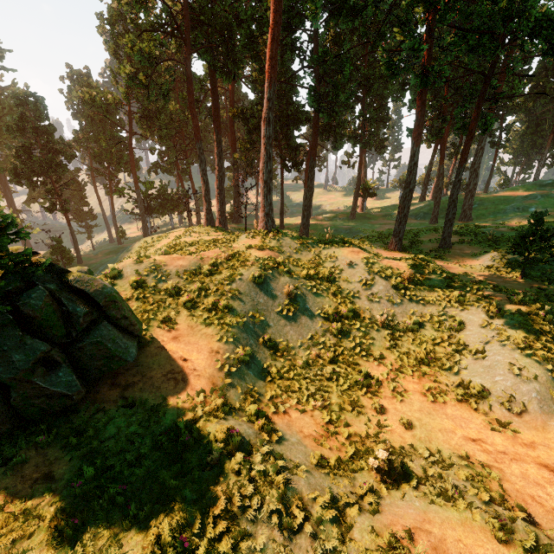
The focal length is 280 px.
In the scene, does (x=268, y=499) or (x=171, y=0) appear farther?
(x=171, y=0)

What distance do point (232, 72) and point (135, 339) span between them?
2780 cm

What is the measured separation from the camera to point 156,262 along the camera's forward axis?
514 inches

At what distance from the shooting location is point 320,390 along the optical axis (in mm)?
9289

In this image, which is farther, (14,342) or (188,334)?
(188,334)

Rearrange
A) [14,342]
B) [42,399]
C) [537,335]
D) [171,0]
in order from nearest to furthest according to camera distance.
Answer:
[14,342], [42,399], [537,335], [171,0]

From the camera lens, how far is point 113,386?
8.02 meters

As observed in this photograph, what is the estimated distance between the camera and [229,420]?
7227 mm

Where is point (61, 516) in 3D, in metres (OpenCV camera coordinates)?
(-3.85, 4.26, 4.93)

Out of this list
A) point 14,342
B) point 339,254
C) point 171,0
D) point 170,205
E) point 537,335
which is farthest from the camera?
point 170,205

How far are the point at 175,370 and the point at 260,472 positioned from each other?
14.1ft

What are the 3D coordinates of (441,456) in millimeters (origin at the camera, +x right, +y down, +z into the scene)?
(4058, 4420, 6816)

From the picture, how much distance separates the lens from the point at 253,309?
11.7 m

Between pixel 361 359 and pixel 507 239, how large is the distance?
61.8 feet

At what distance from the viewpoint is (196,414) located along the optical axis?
23.7ft

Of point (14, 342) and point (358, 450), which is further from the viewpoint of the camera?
point (358, 450)

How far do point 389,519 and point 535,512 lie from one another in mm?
3162

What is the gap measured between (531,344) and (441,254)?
1288cm

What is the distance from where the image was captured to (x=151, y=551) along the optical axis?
468cm

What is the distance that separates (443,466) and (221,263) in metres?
11.1

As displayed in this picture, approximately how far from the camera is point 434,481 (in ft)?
19.6

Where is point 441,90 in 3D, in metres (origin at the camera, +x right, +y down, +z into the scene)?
(27.37, -30.96, 45.97)

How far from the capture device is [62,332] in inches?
268
